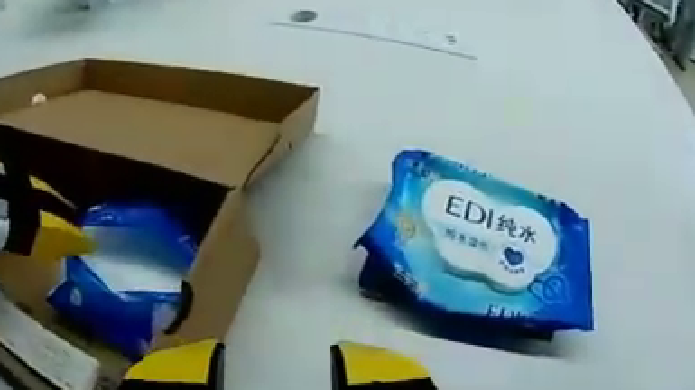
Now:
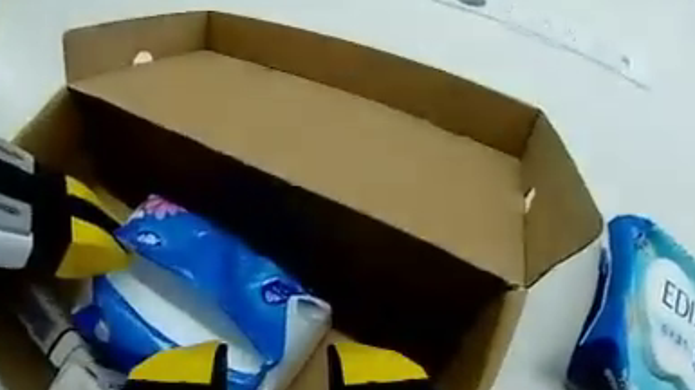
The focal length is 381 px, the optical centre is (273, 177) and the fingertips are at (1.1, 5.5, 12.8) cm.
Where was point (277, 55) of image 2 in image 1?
[137, 86]
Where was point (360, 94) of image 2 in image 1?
[194, 105]
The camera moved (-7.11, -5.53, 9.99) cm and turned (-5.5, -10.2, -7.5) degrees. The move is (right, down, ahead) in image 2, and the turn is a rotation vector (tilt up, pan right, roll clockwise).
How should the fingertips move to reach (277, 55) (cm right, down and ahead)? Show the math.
Match in image 1: (137, 86)
Lens distortion: too large to triangulate
Depth by eye ≈ 31.1 cm
Right of the camera ≈ 0.3 cm
Down from the camera ≈ -10.4 cm
From the fingertips = (right, down, depth) - fingertips = (0.3, -10.4, 31.1) - (1.1, 5.5, 12.8) = (-0.8, -15.9, 18.3) cm
Would closing now pinch that exact spot? no
